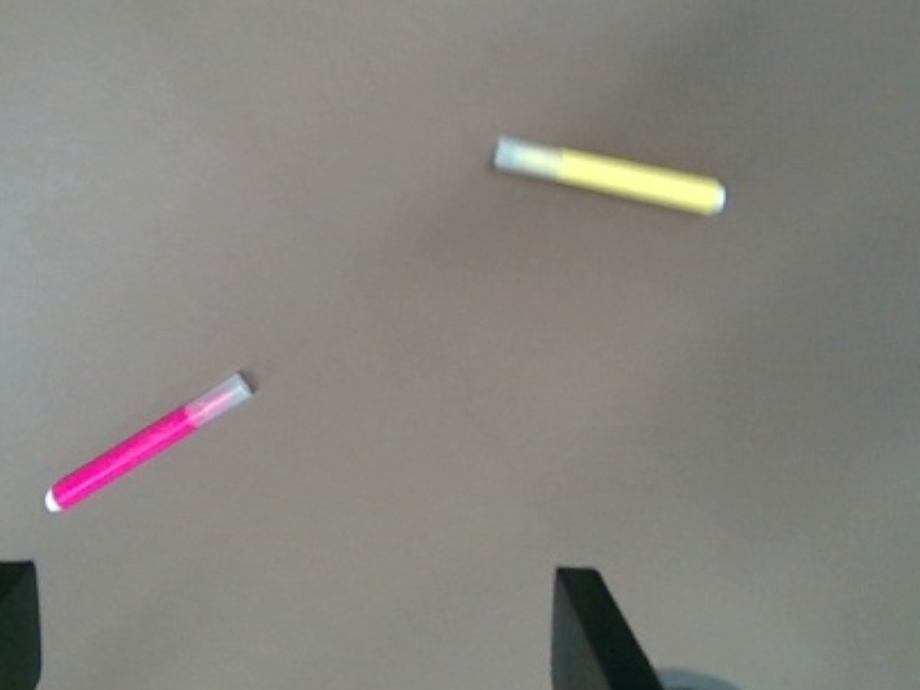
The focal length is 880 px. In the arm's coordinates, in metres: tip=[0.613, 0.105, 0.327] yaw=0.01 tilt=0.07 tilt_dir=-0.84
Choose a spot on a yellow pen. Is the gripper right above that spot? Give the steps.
Yellow pen: at (606, 177)
Where the gripper would land: (308, 276)
Gap right in the image ≈ 0.169 m
Gap up in the image ≈ 0.052 m
Image right, in the arm's axes = (cos(yaw), sin(yaw)) = (cos(0.01), sin(0.01)) = (1.000, 0.010)
Image up, in the arm's axes = (-sin(yaw), cos(yaw)) = (-0.010, 1.000)
Move = gap right × image right + gap up × image up = 0.169 × (1.000, 0.010) + 0.052 × (-0.010, 1.000) = (0.168, 0.054) m
Goal = tip + move = (0.613, 0.105) + (0.168, 0.054) = (0.781, 0.159) m
Length of the move = √(0.168² + 0.054²) = 0.176 m
Lined up (within 0.02 m)? 0.176 ≥ 0.02, so no
